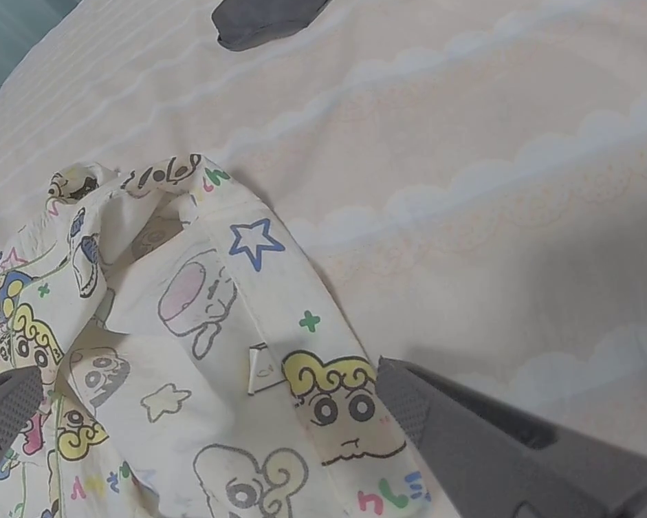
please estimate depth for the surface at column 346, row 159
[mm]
Looks like 171mm.
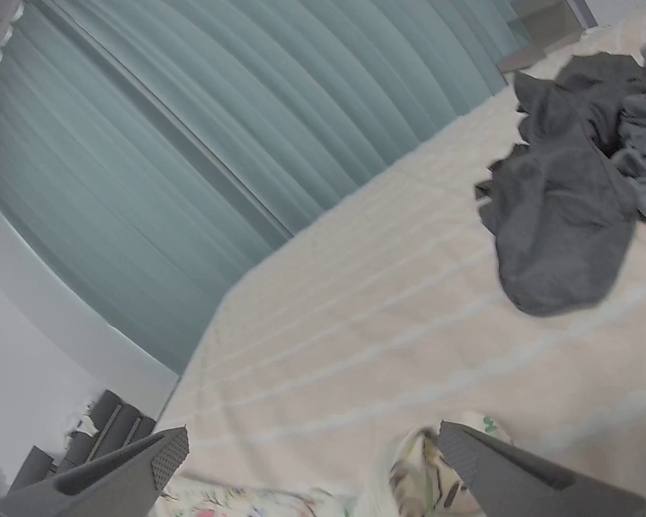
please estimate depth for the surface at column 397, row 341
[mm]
Looks like 288mm.
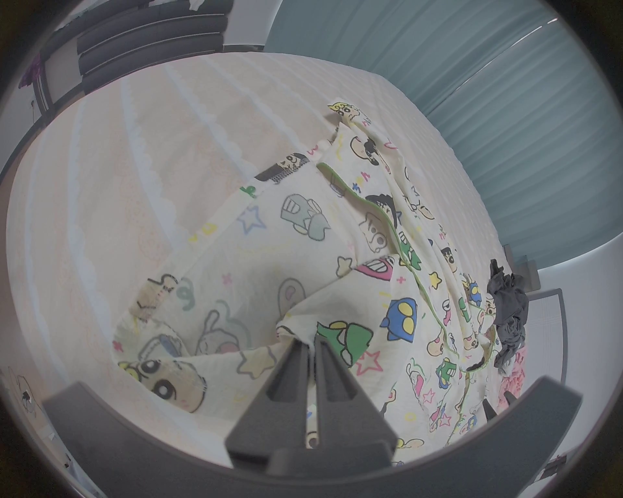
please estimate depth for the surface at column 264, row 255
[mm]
Looks like 117mm.
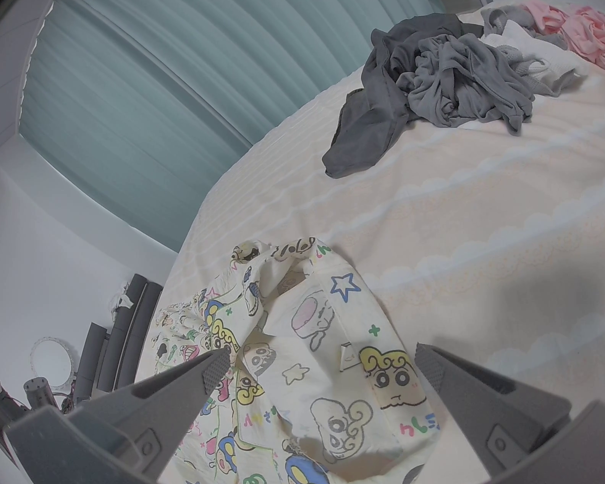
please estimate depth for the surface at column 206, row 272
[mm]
Looks like 435mm.
